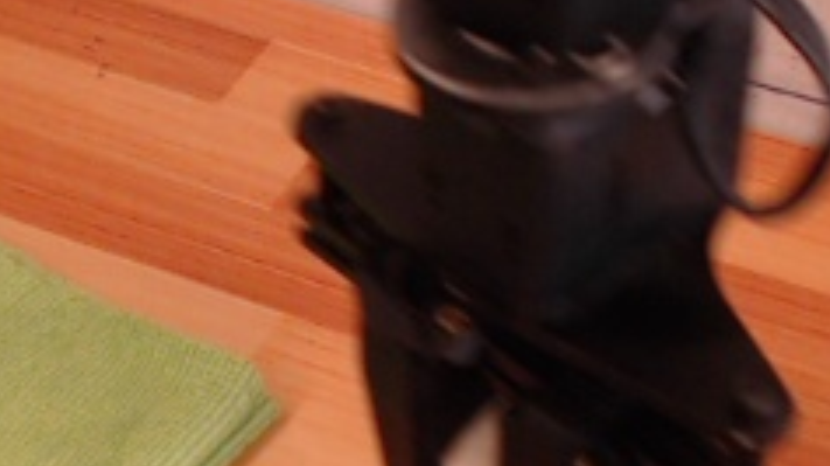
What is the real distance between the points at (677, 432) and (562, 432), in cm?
1.8
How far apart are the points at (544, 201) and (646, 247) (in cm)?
3.1
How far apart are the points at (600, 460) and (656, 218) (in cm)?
3.8
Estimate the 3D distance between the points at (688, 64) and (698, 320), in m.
0.038
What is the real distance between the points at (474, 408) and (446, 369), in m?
0.015
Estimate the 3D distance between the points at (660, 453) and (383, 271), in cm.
5.7
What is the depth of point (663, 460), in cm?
32.0
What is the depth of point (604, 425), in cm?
32.1
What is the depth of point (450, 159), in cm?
31.3
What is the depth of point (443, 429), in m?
0.367
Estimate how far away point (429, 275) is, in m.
0.347
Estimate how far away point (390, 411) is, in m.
0.361
